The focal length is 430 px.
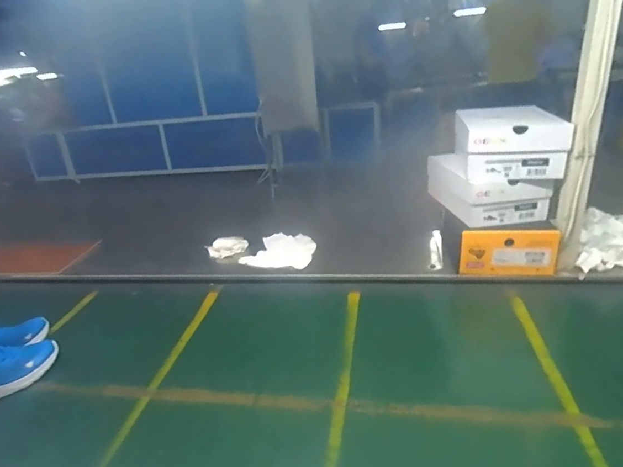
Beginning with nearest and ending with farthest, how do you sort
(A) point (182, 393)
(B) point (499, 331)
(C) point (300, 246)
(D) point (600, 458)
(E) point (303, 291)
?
(D) point (600, 458), (A) point (182, 393), (B) point (499, 331), (E) point (303, 291), (C) point (300, 246)

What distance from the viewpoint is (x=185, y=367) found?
1.007 m

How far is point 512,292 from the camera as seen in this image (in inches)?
38.21

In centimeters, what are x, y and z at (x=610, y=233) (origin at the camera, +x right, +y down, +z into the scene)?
(69.9, 0.0, 103.3)

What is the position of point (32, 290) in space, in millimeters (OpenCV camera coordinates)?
(-801, 165, 1194)

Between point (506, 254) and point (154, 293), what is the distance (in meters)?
0.858

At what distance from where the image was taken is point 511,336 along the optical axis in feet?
3.073

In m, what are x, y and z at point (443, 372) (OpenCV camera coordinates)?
(0.292, 0.308, 0.961)

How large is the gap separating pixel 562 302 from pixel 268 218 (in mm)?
1292

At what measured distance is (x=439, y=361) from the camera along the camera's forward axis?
3.169ft

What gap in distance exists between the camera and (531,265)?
0.969m

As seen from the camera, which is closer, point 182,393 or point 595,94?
point 182,393

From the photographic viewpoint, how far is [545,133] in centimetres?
88.9

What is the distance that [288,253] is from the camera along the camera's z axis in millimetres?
1178

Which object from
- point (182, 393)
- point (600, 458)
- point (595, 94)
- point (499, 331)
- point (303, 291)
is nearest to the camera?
point (600, 458)

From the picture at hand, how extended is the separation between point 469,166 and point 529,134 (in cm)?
12.8

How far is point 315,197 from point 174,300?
2.883ft

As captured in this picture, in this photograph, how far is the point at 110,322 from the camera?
1.017 metres

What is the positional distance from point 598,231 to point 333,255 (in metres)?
0.800

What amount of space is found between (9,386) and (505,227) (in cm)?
106.8

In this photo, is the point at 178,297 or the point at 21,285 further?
the point at 21,285

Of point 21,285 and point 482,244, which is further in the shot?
point 21,285

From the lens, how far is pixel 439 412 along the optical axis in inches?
25.99
